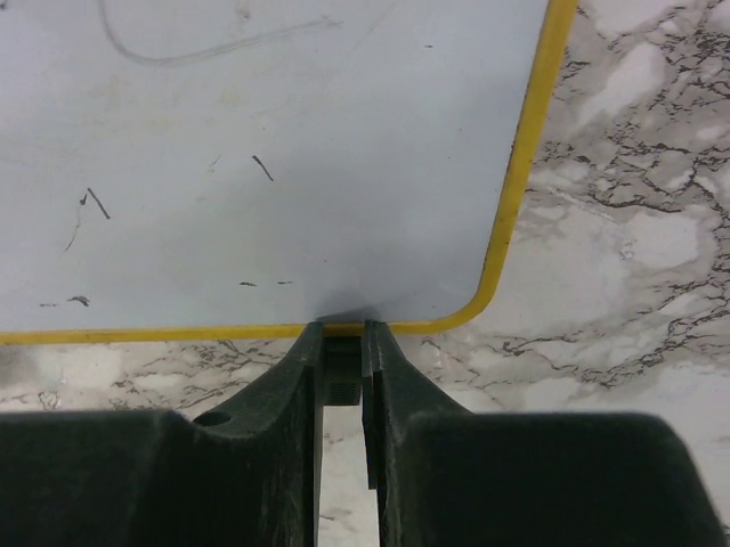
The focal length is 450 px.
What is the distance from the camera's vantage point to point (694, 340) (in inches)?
7.31

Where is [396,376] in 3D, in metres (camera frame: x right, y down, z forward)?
(0.006, 0.021, 0.095)

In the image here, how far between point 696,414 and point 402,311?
13.6 centimetres

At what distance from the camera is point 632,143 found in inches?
6.84

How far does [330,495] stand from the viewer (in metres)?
0.188

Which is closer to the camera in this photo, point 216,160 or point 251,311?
point 216,160

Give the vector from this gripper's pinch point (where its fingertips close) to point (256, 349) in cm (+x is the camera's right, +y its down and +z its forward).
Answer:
(-3.7, 1.1, 2.9)

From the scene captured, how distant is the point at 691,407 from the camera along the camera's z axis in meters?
0.190

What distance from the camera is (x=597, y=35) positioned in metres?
0.168

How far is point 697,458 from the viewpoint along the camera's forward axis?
19.3cm

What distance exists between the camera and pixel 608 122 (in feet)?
0.565

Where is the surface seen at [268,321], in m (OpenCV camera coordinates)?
(-0.039, 0.019, 0.180)

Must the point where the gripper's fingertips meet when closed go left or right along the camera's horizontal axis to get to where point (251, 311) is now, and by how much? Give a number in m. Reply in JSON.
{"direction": "left", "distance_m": 0.039}

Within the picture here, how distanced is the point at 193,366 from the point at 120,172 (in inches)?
3.05

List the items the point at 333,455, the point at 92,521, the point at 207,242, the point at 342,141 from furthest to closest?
the point at 333,455
the point at 207,242
the point at 342,141
the point at 92,521

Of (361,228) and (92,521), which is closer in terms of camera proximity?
(92,521)

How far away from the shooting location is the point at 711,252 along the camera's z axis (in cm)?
18.1

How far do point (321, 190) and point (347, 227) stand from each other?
16 mm

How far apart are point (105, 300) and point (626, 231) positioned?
0.209 m

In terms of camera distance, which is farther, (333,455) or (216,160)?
(333,455)

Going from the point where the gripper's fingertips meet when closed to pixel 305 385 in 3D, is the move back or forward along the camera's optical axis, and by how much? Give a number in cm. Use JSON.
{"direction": "back", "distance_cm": 5.8}

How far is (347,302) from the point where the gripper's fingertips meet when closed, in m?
0.028

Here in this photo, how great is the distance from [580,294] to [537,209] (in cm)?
3.9

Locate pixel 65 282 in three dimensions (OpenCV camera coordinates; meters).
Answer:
(-0.117, 0.002, 0.172)

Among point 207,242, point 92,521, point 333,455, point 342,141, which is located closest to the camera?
point 92,521

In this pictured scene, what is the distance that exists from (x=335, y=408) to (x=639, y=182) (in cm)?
15.1

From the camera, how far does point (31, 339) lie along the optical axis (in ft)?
0.560
